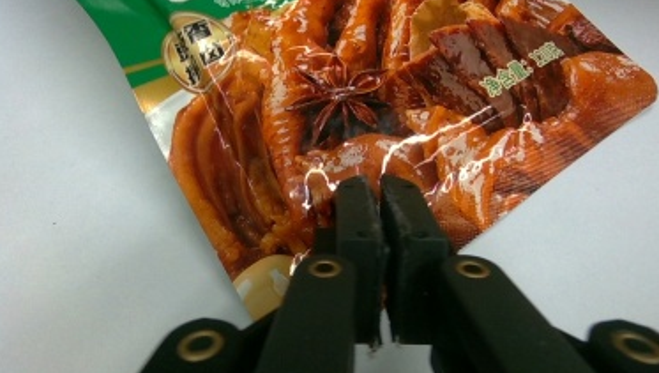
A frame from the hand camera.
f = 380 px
Operator: The small round gold seal at [198, 50] is how far from the camera, in cm? Format: JSON
Robot: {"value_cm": 12.4}
Operator: From this vantage point, how far off is the glossy pouch at [424, 105], in cm? Format: JSON
Robot: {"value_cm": 12.1}
Operator: From the camera's point of view, is the spot at pixel [585, 22] more than 7 cm away? Format: JSON
Robot: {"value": true}
Operator: Does the spot at pixel [71, 60] fall at a range of less than 40 cm from the camera? Format: JSON
Robot: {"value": true}
Operator: What's the z-distance of the spot at pixel [393, 317] from the camera, in cm? Format: JSON
Robot: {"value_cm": 7.8}
Operator: The glossy pouch at [424, 105] from the small round gold seal at [198, 50], distance, in cm? Format: JSON
Robot: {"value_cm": 7.5}
